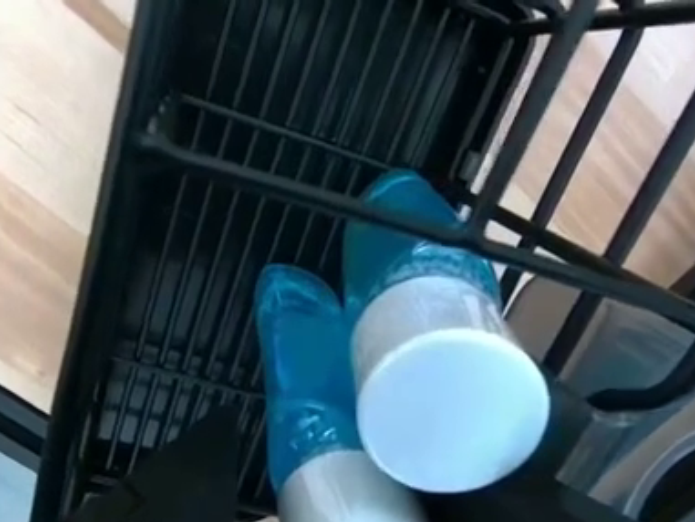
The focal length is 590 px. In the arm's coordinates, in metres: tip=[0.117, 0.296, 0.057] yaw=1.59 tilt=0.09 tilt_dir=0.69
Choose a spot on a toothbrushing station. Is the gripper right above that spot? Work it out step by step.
Toothbrushing station: at (228, 238)
Where the gripper would land: (324, 431)
Error right in the image ≈ -0.018 m
Error up in the image ≈ 0.019 m
Image right, in the arm's axes = (cos(yaw), sin(yaw)) = (cos(1.59), sin(1.59)) = (-0.019, 1.000)
Image up, in the arm's axes = (-sin(yaw), cos(yaw)) = (-1.000, -0.019)
Move = error right × image right + error up × image up = -0.018 × (-0.019, 1.000) + 0.019 × (-1.000, -0.019) = (-0.019, -0.018) m
New position = tip + move = (0.117, 0.296) + (-0.019, -0.018) = (0.098, 0.278) m
Distance to move = √((-0.019)² + (-0.018)²) = 0.026 m
Lined up (within 0.02 m)? 0.026 ≥ 0.02, so no
